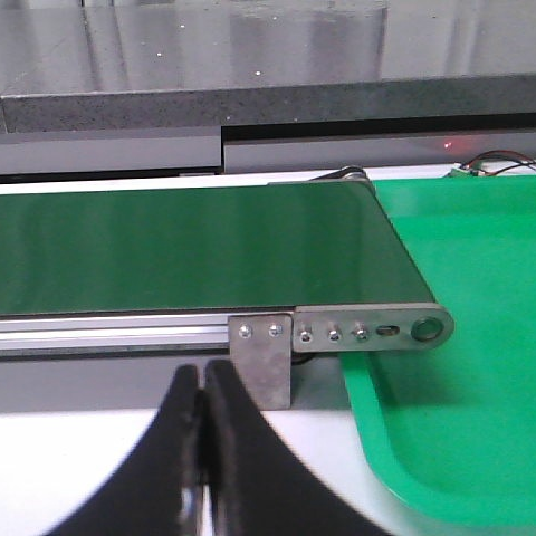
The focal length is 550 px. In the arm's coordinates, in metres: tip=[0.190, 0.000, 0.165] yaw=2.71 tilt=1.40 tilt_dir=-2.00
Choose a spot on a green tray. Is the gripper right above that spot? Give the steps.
Green tray: pixel (471, 336)
Going straight down, the gripper lands: below the picture
Gap right in the picture: about 0.167 m
Gap up in the picture: about 0.198 m
Picture right, in the arm's axes = (cos(yaw), sin(yaw)) = (cos(2.71), sin(2.71)) = (-0.908, 0.418)
Picture up, in the arm's axes = (-sin(yaw), cos(yaw)) = (-0.418, -0.908)
Move = gap right * picture right + gap up * picture up = 0.167 * (-0.908, 0.418) + 0.198 * (-0.418, -0.908) = (-0.234, -0.110) m
Target = tip + move = (0.190, 0.000) + (-0.234, -0.110) = (-0.044, -0.110) m
Distance to move = sqrt((-0.234)^2 + (-0.110)^2) = 0.259 m
Lined up (within 0.02 m)? 0.259 >= 0.02, so no
